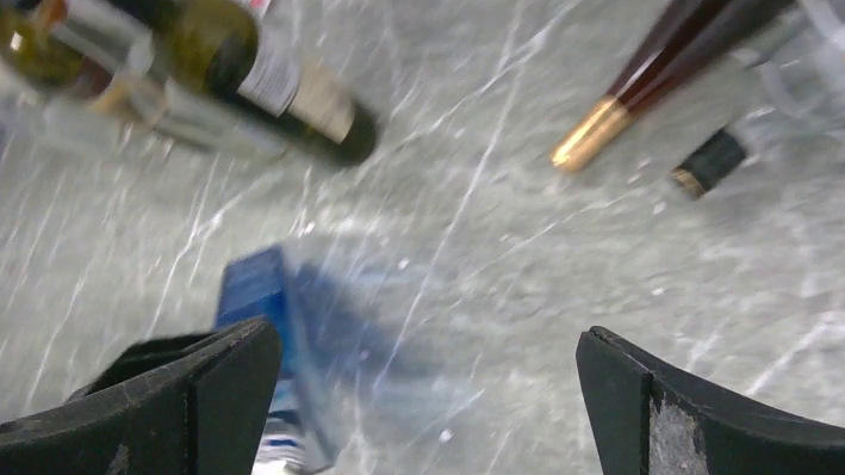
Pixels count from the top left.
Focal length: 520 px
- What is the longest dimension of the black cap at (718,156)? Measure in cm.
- Approx. 4.7 centimeters
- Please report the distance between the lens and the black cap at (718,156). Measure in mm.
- Approx. 353 millimeters
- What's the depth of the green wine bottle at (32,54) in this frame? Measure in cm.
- Approx. 39.1 centimeters
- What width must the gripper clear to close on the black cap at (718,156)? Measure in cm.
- Approx. 2.6 centimeters
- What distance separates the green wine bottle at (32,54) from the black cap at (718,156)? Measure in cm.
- Approx. 51.2 centimeters
